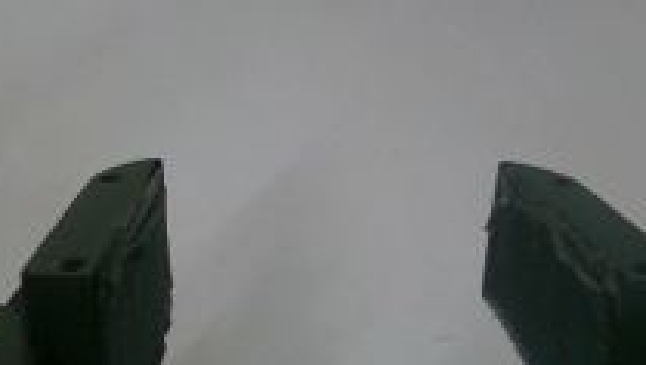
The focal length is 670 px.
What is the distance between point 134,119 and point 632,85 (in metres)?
0.15

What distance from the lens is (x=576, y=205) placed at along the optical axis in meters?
0.09

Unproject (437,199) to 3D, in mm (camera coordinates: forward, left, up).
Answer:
(178, -30, -5)

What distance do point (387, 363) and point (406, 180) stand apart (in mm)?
50

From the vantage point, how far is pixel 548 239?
0.09 metres

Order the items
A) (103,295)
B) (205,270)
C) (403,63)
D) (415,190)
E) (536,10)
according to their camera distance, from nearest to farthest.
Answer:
(103,295), (205,270), (415,190), (403,63), (536,10)

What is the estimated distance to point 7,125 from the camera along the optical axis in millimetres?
161

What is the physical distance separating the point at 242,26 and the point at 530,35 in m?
0.09

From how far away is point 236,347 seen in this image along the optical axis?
147 mm

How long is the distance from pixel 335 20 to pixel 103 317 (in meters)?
0.14

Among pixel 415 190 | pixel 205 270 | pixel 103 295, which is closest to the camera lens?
pixel 103 295

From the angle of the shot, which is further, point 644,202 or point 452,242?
point 644,202

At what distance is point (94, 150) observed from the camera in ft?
0.53

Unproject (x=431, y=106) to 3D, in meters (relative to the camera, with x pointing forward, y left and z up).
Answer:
(0.193, -0.030, 0.021)

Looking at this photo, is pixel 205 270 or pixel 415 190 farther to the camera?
pixel 415 190

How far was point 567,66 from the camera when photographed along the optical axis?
213 millimetres

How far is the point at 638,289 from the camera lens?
0.245 feet

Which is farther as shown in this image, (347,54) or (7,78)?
(347,54)

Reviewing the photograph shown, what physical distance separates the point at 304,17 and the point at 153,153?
6.4cm

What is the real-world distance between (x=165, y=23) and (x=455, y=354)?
117 millimetres

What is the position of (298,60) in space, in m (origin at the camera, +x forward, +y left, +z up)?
(0.191, 0.007, 0.034)

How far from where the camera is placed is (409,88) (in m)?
0.20

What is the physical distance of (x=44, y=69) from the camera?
171 millimetres
